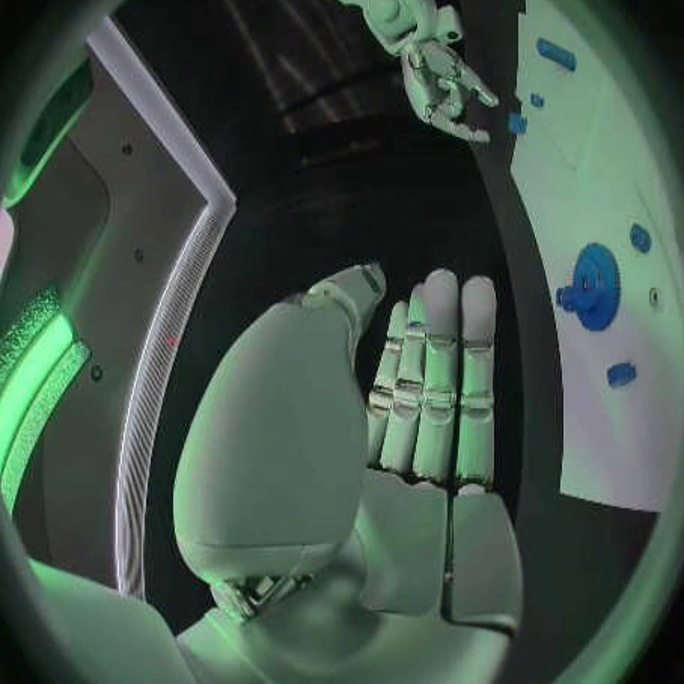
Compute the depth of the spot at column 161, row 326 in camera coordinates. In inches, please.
33.5in
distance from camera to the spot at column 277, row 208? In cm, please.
113.3cm
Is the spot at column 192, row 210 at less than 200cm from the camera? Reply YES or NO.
YES
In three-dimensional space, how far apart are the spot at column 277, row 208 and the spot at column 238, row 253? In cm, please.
33.2cm
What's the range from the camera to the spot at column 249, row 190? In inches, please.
55.9in
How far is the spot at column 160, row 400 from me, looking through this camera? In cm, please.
80.0cm
